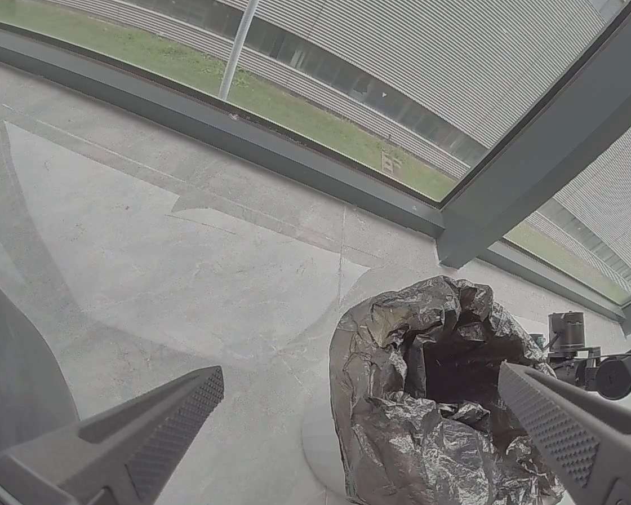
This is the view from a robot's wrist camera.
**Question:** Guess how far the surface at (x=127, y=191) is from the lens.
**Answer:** 43.9 centimetres

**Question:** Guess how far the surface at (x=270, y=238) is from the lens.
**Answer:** 51.5 centimetres

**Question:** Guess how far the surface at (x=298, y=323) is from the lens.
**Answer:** 45.0 centimetres

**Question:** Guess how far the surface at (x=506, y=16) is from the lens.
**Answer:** 34.4 centimetres

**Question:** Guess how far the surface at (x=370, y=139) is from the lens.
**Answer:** 61.2 centimetres

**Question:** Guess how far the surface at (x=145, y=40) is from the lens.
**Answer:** 47.2 centimetres

